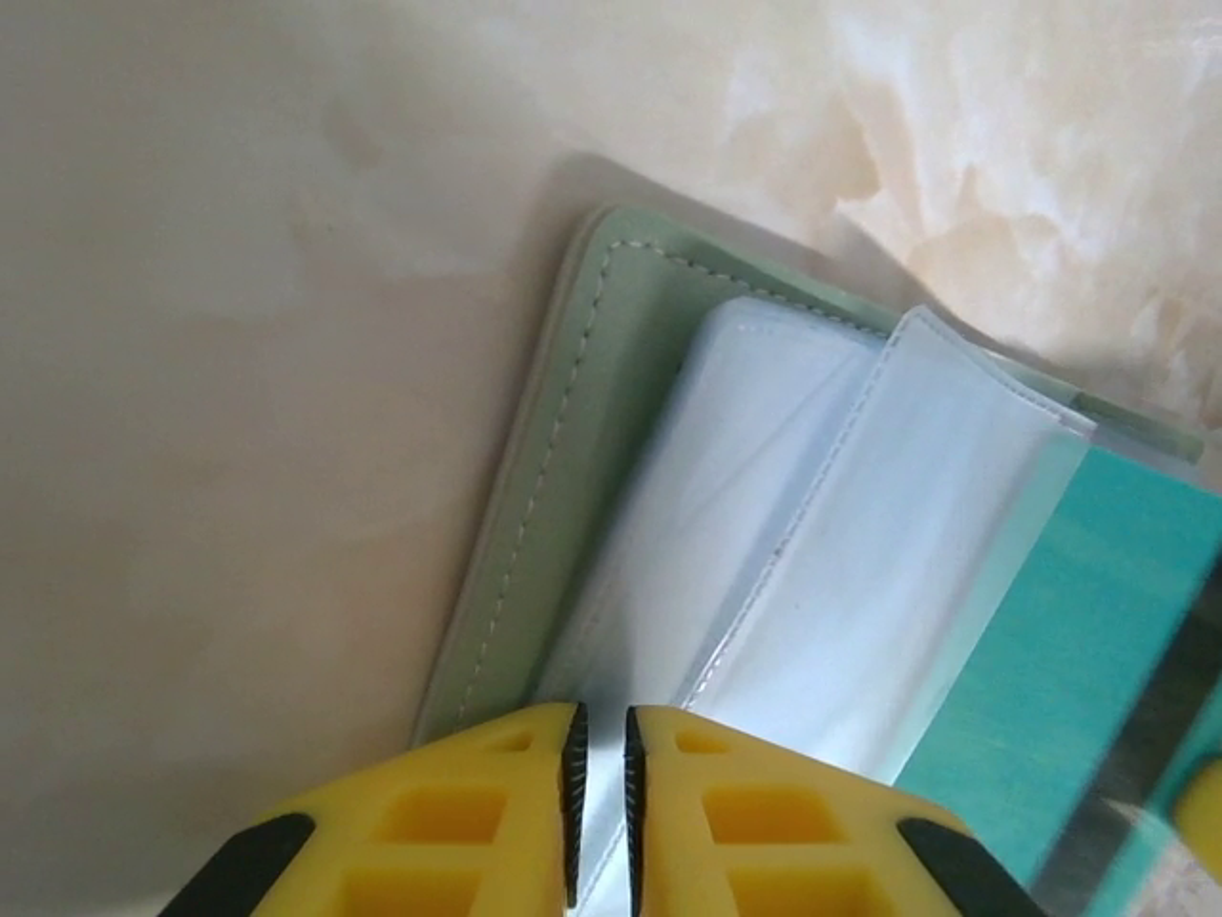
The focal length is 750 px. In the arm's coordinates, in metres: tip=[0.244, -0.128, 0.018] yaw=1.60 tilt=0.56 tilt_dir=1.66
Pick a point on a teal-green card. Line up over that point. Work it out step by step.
Teal-green card: at (1089, 652)
Spot straight below the gripper: (601, 735)
Offset right in the picture ~ 0.089 m
Offset up in the picture ~ -0.012 m (as if seen from straight overhead; perspective puts the point's pixel above the landing spot)
Picture right, in the arm's axes = (cos(yaw), sin(yaw)) = (cos(1.60), sin(1.60)) = (-0.029, 1.000)
Picture up, in the arm's axes = (-sin(yaw), cos(yaw)) = (-1.000, -0.029)
Move = offset right * picture right + offset up * picture up = 0.089 * (-0.029, 1.000) + (-0.012) * (-1.000, -0.029) = (0.009, 0.089) m
New position = tip + move = (0.244, -0.128) + (0.009, 0.089) = (0.253, -0.039) m
Distance to move = sqrt(0.009**2 + 0.089**2) = 0.089 m
Lined up before the move (within 0.02 m)? 0.089 >= 0.02, so no
